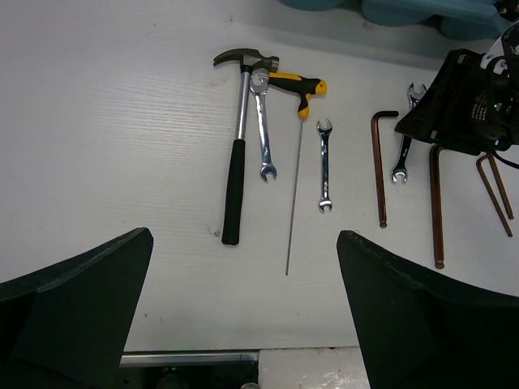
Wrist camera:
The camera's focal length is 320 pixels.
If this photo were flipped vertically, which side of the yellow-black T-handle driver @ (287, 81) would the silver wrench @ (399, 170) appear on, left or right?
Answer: right
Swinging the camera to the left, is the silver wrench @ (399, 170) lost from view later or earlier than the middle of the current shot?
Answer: earlier
